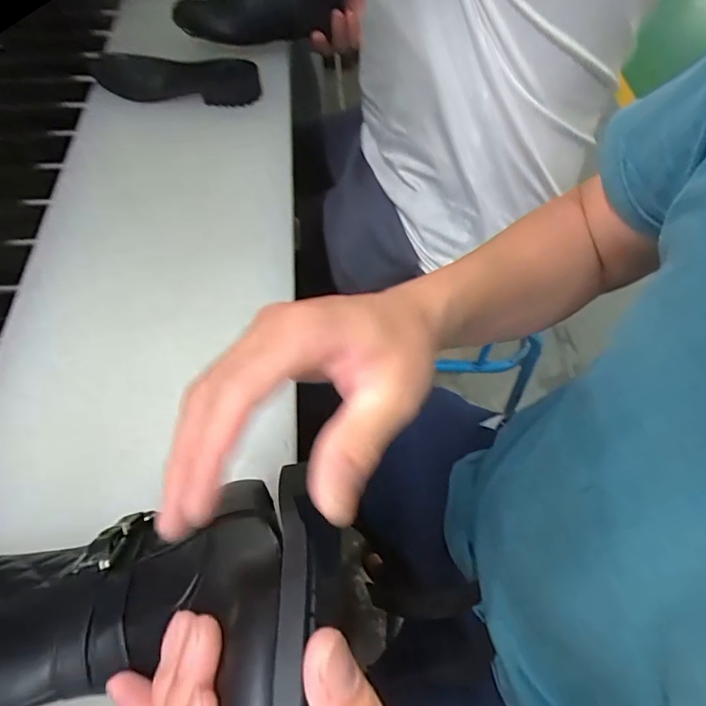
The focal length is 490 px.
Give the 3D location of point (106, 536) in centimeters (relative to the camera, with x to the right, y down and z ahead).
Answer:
(-13.6, 10.1, 27.2)

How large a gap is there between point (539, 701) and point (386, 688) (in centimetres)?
11.9

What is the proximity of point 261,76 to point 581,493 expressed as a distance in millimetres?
575

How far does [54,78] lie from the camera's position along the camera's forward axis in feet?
2.406

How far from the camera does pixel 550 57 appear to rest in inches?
18.49

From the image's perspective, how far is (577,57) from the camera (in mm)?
486

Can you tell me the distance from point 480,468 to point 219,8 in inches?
24.17

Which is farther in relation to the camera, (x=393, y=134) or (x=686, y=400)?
(x=393, y=134)

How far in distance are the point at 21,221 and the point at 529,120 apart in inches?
23.28

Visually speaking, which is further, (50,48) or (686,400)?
(50,48)

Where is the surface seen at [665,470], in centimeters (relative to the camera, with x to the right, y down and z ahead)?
(14.5, 5.4, 22.9)

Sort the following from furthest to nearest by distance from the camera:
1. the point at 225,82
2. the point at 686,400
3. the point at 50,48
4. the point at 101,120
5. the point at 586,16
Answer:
the point at 50,48, the point at 101,120, the point at 225,82, the point at 586,16, the point at 686,400

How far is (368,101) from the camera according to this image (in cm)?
65.2

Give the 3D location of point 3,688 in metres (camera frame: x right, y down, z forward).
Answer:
(-0.153, 0.147, 0.216)

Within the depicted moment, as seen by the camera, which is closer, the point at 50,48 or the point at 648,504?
the point at 648,504

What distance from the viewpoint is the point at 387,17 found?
0.497m

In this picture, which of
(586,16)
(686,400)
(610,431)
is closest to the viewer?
(686,400)

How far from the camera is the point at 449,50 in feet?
1.551

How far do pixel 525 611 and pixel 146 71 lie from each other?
2.294ft

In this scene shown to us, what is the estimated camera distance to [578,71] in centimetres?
50.1

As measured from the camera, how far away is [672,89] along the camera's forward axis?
310mm

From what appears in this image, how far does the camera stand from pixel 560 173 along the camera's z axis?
60.9 centimetres

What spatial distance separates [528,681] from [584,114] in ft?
1.840
